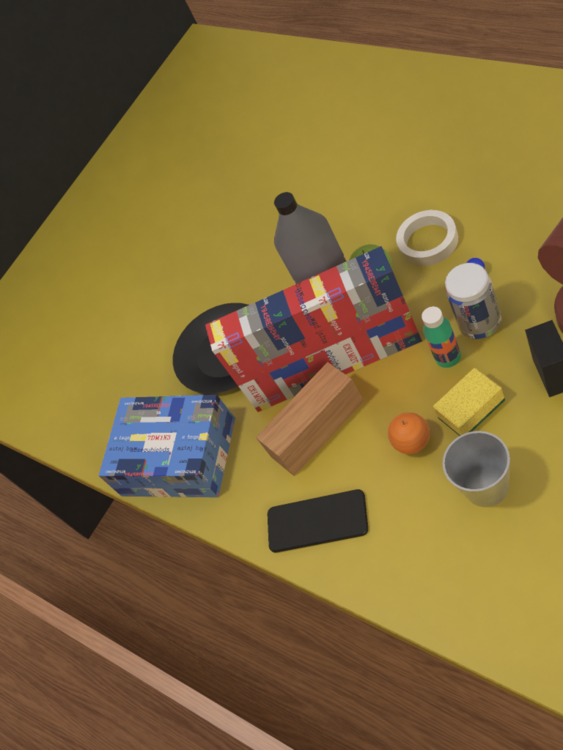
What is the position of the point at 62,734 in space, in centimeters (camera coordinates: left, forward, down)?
(49.7, 222.7, 81.6)

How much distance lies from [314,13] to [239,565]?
6.379 feet

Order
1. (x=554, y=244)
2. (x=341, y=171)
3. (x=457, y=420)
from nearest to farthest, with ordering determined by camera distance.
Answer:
1. (x=554, y=244)
2. (x=457, y=420)
3. (x=341, y=171)

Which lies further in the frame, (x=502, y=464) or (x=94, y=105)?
(x=94, y=105)

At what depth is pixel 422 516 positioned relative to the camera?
1.42m

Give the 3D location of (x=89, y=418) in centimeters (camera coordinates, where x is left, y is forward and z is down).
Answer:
(34.0, 173.9, 7.7)

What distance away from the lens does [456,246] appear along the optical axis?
1.66 metres

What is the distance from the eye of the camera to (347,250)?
1.74 metres

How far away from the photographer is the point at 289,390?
159.2 cm

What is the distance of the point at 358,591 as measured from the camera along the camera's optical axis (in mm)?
1395

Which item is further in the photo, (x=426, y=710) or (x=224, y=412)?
(x=426, y=710)

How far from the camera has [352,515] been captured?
145.2 centimetres

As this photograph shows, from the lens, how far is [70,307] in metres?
1.91

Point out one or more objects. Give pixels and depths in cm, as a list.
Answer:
- cup (479,467): 142.4 cm
- bottle (440,338): 147.2 cm

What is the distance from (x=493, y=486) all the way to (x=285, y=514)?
33.4cm

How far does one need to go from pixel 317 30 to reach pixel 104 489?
2.11 metres

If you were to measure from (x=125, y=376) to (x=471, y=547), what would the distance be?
71.2 centimetres

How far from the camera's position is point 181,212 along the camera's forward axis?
6.357 ft
